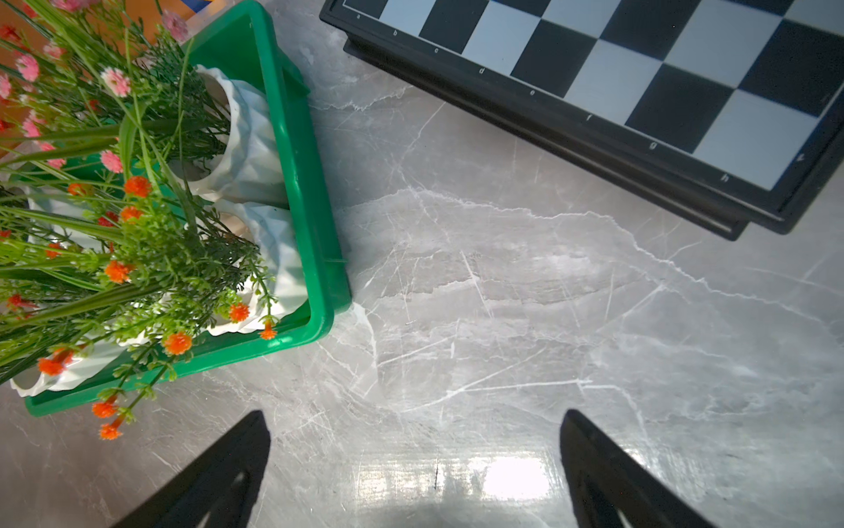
Move the end effector until it points at the black-and-grey chessboard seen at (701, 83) — how far in each direction, sideways and vertical? To point right at the black-and-grey chessboard, I need to shift 5.9 inches right and 3.7 inches up.
Tell me the along-axis distance from the gripper's tips to the black-and-grey chessboard. Moving straight along its axis, the tool tip reaches the level of the black-and-grey chessboard after 4.5 inches.
